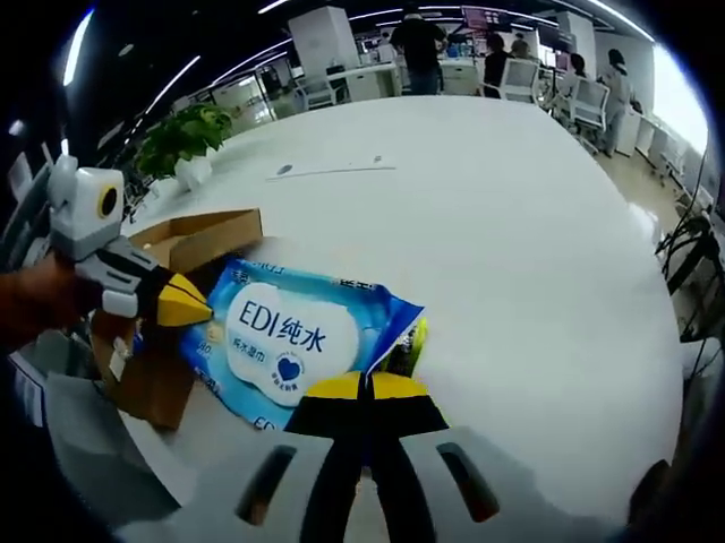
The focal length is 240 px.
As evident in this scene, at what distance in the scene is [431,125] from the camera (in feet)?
1.571

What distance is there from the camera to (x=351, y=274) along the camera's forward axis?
0.816 feet

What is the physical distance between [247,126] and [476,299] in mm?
6245

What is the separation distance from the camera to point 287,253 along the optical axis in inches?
11.55

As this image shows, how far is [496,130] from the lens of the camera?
0.414 metres

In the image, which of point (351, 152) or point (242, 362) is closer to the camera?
point (242, 362)

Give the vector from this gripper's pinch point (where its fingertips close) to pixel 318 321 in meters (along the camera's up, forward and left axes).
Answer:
(0.022, 0.013, 0.038)

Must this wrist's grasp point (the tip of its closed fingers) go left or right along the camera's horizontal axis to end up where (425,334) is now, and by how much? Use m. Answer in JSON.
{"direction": "right", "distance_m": 0.039}

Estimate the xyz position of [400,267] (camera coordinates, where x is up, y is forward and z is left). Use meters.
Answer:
(0.000, 0.239, -0.038)

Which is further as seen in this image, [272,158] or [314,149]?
[272,158]

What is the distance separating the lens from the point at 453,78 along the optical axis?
1.914 meters

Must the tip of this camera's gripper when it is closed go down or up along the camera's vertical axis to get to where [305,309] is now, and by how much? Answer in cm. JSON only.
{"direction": "up", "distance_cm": 2.9}

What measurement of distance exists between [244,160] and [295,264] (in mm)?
591

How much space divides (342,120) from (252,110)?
565.4 cm

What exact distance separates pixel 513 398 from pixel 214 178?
0.873 m

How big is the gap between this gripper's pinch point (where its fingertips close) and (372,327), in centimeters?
2.3

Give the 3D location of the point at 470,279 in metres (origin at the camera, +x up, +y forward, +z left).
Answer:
(-0.012, 0.210, -0.102)

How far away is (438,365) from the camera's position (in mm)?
170

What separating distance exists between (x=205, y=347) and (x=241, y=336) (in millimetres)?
43

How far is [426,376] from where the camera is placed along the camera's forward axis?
0.167m

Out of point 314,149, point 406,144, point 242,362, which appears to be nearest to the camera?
point 242,362

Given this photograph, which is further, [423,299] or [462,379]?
[423,299]

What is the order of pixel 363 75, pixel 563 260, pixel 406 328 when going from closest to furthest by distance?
1. pixel 406 328
2. pixel 563 260
3. pixel 363 75

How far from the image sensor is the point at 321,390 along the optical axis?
0.296 ft

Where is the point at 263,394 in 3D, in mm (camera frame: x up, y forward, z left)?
(-82, 129, 64)

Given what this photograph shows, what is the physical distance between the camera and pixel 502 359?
157mm

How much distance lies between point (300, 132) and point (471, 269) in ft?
2.275
